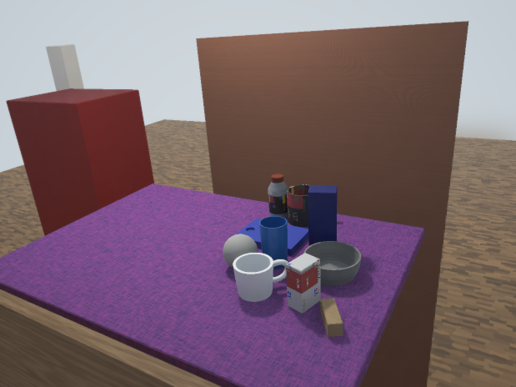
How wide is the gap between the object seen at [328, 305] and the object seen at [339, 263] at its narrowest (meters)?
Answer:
0.058
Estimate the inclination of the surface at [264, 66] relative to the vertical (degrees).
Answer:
0
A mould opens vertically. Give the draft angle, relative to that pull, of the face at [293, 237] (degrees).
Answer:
90
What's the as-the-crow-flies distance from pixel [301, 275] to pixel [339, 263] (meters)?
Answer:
0.182
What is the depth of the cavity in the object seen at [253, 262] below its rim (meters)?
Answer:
0.055
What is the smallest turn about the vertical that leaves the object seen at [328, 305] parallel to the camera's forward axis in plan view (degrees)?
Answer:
1
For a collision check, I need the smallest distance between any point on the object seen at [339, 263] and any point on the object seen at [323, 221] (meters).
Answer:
0.016
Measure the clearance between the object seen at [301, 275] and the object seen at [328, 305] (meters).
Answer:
0.017
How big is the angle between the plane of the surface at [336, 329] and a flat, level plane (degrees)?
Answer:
90
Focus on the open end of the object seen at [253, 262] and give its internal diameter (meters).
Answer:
0.063
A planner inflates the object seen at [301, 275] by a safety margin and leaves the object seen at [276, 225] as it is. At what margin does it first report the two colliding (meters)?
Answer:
0.093
